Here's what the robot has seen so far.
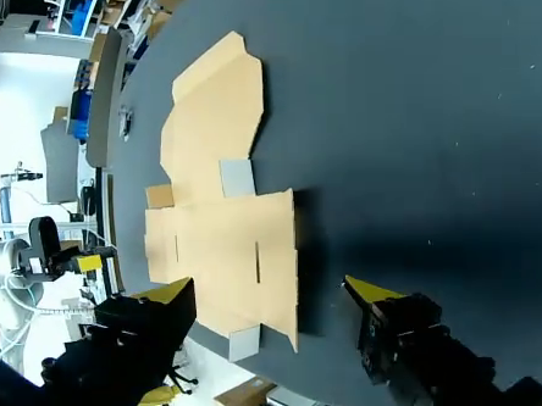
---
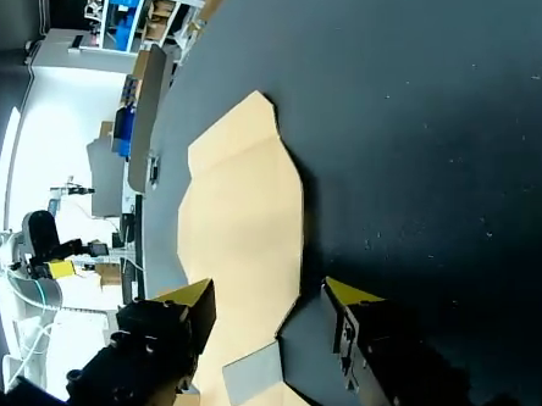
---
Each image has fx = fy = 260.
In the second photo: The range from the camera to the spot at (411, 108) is 0.092 m.
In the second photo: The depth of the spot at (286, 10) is 0.171 m.
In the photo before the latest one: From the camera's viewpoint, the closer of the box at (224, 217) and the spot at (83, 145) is the box at (224, 217).
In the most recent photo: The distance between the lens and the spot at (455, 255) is 0.075 m.
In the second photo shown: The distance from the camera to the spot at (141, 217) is 1.332 m.
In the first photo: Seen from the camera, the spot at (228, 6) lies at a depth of 0.303 m.
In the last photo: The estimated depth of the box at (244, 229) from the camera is 0.200 m.
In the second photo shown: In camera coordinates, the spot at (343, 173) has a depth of 0.124 m.
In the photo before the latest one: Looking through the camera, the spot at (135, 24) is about 2.396 m away.
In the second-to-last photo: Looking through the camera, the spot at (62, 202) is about 2.316 m away.
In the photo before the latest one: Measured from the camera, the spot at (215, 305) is 0.320 m away.
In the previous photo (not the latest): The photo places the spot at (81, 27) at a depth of 2.043 m.
